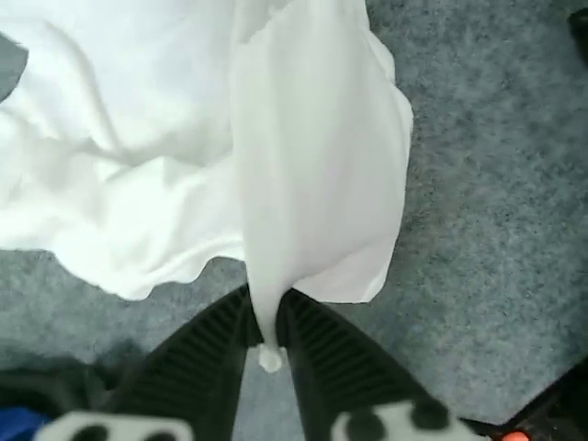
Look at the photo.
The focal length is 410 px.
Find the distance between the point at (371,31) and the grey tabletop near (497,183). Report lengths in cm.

10.5 centimeters

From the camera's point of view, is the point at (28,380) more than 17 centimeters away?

yes

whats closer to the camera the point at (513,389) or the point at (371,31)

the point at (371,31)

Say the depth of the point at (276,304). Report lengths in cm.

12.9 centimeters

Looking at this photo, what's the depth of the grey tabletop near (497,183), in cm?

22.6 centimeters

